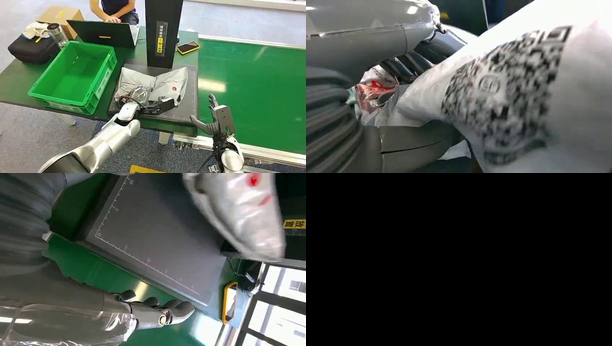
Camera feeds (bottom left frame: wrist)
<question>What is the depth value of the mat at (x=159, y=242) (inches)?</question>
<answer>Somewhere near 10.4 in.</answer>
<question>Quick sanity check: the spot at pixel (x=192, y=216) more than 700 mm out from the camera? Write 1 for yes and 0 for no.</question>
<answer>0</answer>
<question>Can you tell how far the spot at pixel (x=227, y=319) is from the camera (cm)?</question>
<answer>Looks like 53.9 cm.</answer>
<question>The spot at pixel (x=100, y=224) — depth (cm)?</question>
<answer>It's 20.0 cm away.</answer>
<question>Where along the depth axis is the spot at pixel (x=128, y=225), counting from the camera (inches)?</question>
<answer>Its depth is about 8.9 in.</answer>
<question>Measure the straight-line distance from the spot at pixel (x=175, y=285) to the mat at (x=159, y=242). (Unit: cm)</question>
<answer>Around 9.8 cm.</answer>
